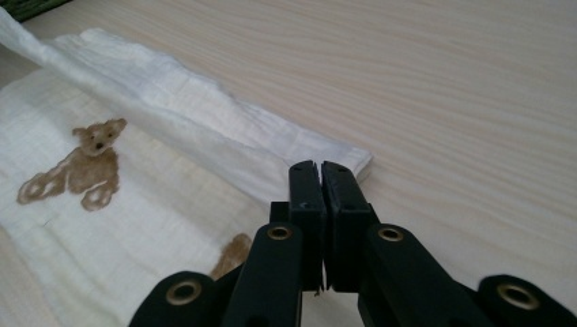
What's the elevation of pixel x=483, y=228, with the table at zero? 0.0 in
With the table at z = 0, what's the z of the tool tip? 2.5 in
